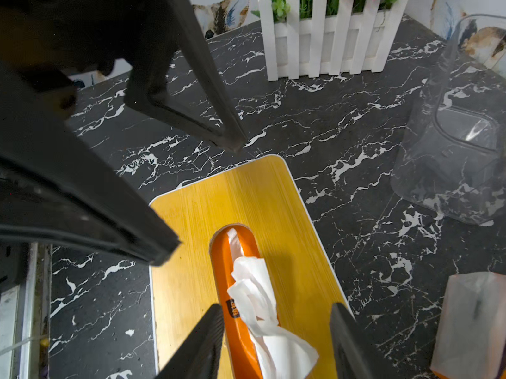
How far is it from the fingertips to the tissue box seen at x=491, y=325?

170 millimetres

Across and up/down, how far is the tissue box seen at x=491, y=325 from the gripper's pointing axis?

right by 155 millimetres / down by 61 millimetres

